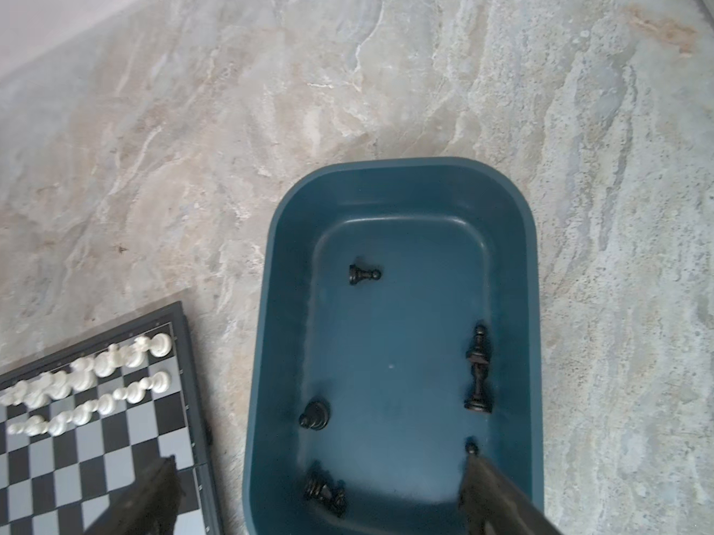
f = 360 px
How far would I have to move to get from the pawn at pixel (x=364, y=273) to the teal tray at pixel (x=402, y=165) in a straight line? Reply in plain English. The vector from the pawn at pixel (x=364, y=273) to the teal tray at pixel (x=402, y=165) has a length of 8.5 centimetres.
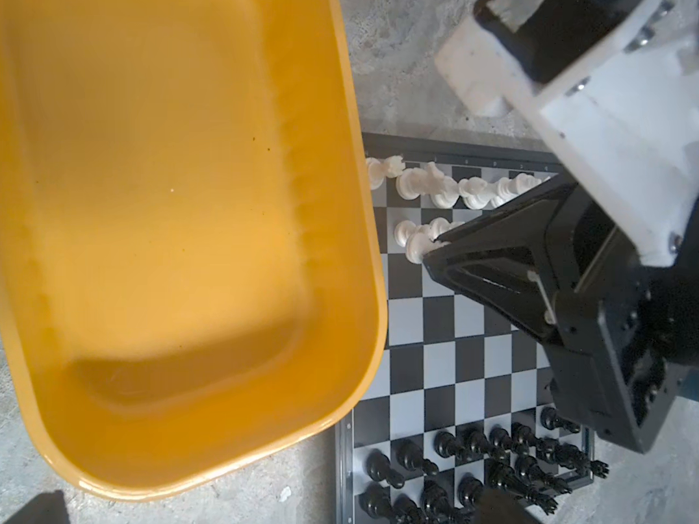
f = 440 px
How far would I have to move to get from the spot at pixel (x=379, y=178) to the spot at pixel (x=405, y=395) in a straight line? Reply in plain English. The vector from the spot at pixel (x=379, y=178) to the spot at pixel (x=405, y=395) has a length of 13.1 centimetres.
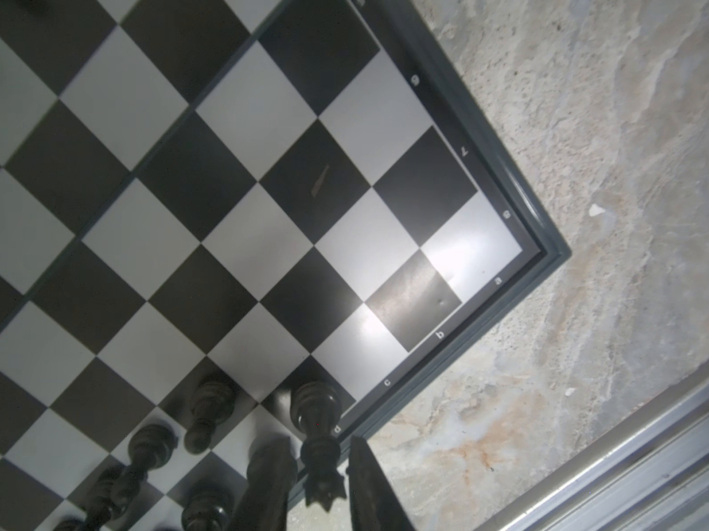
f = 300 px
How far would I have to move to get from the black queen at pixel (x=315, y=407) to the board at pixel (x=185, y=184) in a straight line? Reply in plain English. The vector from the black queen at pixel (x=315, y=407) to the board at pixel (x=185, y=184) has a length of 8.5 centimetres.
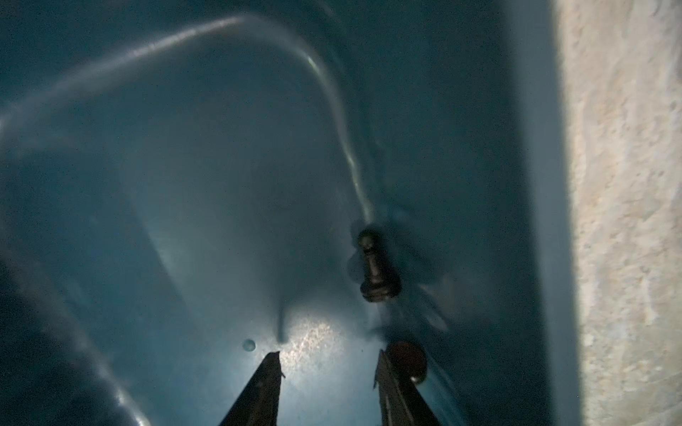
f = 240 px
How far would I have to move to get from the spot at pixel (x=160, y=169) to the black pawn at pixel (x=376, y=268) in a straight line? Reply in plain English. The vector from the spot at pixel (x=160, y=169) to the black pawn at pixel (x=376, y=268) has a length of 8.7 centimetres.
